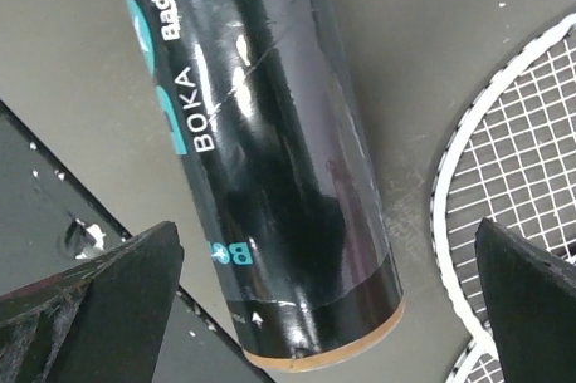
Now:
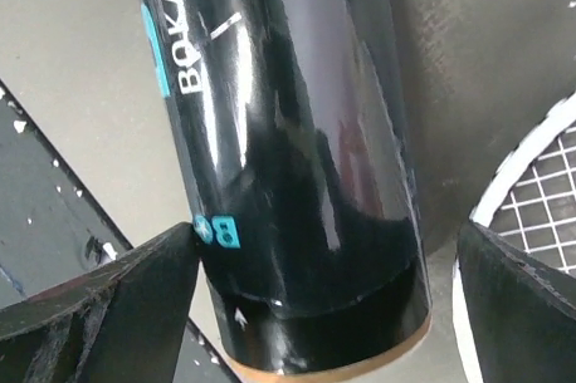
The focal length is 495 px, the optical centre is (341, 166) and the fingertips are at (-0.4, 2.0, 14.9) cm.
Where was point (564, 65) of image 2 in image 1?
[497, 46]
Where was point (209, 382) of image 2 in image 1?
[205, 351]
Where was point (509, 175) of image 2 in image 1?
[468, 127]
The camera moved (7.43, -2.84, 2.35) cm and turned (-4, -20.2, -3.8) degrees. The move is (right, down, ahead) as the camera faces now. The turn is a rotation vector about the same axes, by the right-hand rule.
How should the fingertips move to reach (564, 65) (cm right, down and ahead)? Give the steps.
In image 1: (497, 46)
Lens distortion: small
With the camera's turn undone = (497, 46) rotated by (4, 20.2, 3.8) degrees = (742, -2)
Shift in x = 742 - 564 = 178 px
Pixels from centre = 742 - 341 = 401 px
Depth = (focal length * move right - pixels from centre * move ahead) / shift = (495 * 7.43 - 401 * 2.35) / 178 = (3677.85 - 942.35) / 178 = 2735.5 / 178 = 15.4 cm
Right of the camera = (x - centre x) * depth / focal length = (564 - 341) * 15.4 / 495 = 6.9 cm
Down from the camera = (y - centre y) * depth / focal length = (65 - 166) * 15.4 / 495 = -3.1 cm
From the fingertips = (right, down, depth) - fingertips = (6.9, -3.1, 15.4) - (-0.4, 2.0, 14.9) = (7.3, -5.1, 0.5) cm
Is that point where the fingertips would close? no
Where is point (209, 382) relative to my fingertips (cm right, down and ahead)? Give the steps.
In image 1: (205, 351)
Lens distortion: small
With the camera's turn undone = (205, 351) rotated by (4, 20.2, 3.8) degrees = (374, 303)
Shift in x = 374 - 209 = 165 px
Pixels from centre = 374 - 341 = 33 px
Depth = (focal length * move right - pixels from centre * move ahead) / shift = (495 * 7.43 - 33 * 2.35) / 165 = (3677.85 - 77.55) / 165 = 3600.3 / 165 = 21.8 cm
Right of the camera = (x - centre x) * depth / focal length = (209 - 341) * 21.8 / 495 = -5.8 cm
Down from the camera = (y - centre y) * depth / focal length = (382 - 166) * 21.8 / 495 = 9.5 cm
From the fingertips = (right, down, depth) - fingertips = (-5.8, 9.5, 21.8) - (-0.4, 2.0, 14.9) = (-5.4, 7.5, 6.9) cm
Is that point where the fingertips would close? no
